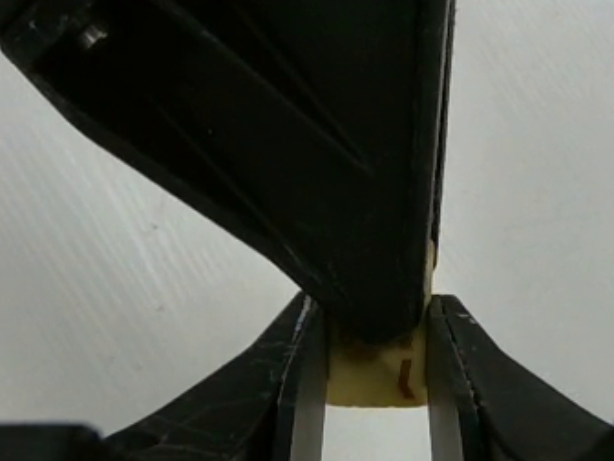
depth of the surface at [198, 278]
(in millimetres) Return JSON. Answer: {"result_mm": 312}
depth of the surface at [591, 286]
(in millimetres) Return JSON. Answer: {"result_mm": 325}
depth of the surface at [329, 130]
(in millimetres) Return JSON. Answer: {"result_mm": 110}
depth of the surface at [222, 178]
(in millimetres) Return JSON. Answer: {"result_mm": 118}
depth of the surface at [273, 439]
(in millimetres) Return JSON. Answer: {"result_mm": 83}
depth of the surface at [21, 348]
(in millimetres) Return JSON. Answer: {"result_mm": 300}
